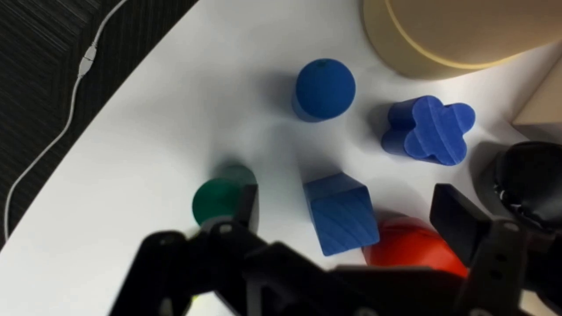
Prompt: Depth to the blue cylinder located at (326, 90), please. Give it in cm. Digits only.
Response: 15.5

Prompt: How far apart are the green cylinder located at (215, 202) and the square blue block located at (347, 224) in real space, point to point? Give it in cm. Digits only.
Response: 6.7

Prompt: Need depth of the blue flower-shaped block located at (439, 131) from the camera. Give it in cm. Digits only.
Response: 17.9

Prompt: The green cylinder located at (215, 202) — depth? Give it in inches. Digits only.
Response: 6.4

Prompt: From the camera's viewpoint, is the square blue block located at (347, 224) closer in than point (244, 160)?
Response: Yep.

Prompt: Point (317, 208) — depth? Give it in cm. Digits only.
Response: 16.3

